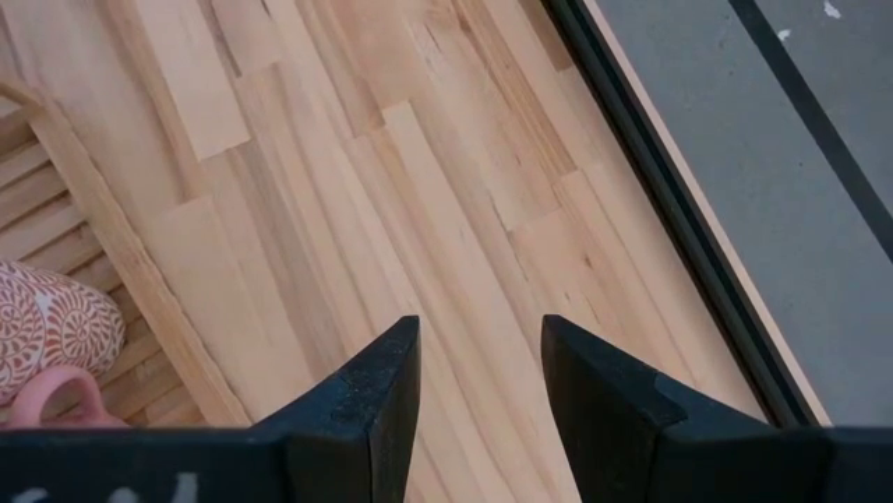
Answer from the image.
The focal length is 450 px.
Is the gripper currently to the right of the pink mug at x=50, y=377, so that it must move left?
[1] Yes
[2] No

1

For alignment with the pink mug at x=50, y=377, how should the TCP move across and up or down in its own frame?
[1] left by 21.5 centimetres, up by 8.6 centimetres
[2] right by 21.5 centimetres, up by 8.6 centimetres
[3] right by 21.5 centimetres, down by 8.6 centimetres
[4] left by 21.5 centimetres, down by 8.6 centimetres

4

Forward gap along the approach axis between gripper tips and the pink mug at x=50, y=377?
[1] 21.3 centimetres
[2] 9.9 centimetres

2

